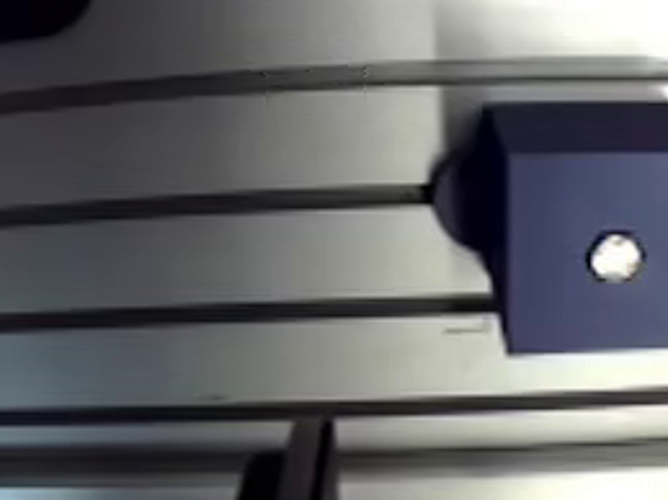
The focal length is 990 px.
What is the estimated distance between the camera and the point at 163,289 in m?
0.420

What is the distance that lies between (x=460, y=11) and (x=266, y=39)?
0.074 metres

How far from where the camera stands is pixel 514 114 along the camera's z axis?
0.363 m

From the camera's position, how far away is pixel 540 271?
332 millimetres

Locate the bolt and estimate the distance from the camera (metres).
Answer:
[617, 256], 0.328 metres

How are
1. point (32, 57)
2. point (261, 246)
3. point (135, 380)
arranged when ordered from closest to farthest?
1. point (32, 57)
2. point (261, 246)
3. point (135, 380)

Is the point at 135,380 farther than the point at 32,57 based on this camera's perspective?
Yes

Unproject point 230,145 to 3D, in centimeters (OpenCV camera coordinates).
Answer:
(-4.1, -4.2, 39.3)

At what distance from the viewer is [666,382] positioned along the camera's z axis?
0.428 meters

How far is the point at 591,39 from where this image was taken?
369 millimetres

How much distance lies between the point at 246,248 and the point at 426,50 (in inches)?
4.36

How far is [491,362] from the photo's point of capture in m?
0.426

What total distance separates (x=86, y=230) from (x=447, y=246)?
0.497 feet

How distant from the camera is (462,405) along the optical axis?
44.1 centimetres

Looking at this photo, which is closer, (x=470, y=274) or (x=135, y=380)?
(x=470, y=274)

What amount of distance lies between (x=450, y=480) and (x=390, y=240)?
0.384 ft

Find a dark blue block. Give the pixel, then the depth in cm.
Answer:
[555,179], 32.0 cm

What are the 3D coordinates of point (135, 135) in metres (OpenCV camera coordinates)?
(-0.080, -0.047, 0.394)

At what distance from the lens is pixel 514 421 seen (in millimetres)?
440
